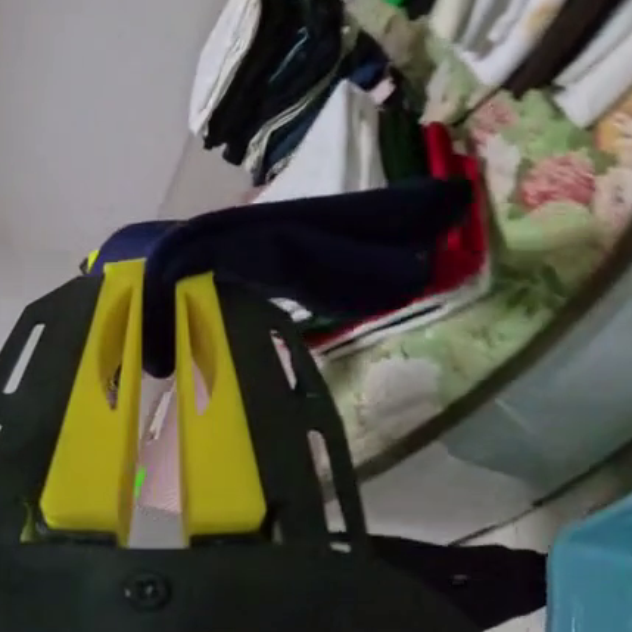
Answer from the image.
the surface at (x=178, y=56) to the surface at (x=214, y=74) depth separation (cm) ... 90.4
distance camera to the surface at (x=205, y=120) (cm) ... 74.6
farther object (the surface at (x=508, y=173) | the surface at (x=143, y=102)) ... surface at (x=143, y=102)
farther from lens, the surface at (x=522, y=348) or the surface at (x=34, y=217) ... surface at (x=34, y=217)
distance between the surface at (x=178, y=56) and the surface at (x=143, y=102) (cm) ... 31.6
